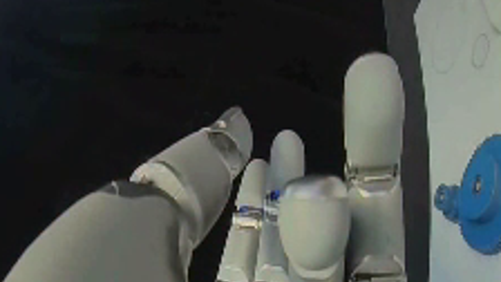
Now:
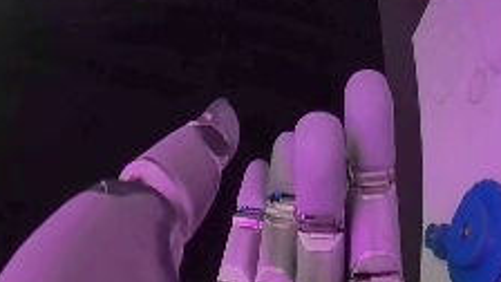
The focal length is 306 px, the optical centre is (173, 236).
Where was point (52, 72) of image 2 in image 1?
[53, 61]
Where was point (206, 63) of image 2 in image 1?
[208, 49]
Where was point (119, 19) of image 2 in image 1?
[119, 7]
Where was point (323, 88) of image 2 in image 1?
[327, 70]
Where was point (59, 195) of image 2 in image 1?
[61, 182]
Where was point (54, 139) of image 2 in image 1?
[56, 127]
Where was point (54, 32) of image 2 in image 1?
[54, 22]
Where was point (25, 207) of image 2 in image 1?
[27, 195]
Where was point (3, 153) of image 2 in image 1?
[4, 142]
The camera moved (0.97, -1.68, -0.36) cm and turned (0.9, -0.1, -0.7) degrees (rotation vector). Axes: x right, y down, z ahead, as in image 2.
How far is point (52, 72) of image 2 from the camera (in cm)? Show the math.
Match in image 1: (53, 61)
Lens distortion: too large to triangulate
Depth by eye ≈ 81.0 cm
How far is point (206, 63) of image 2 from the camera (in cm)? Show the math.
Match in image 1: (208, 49)
Lens distortion: too large to triangulate
Depth by eye ≈ 70.8 cm
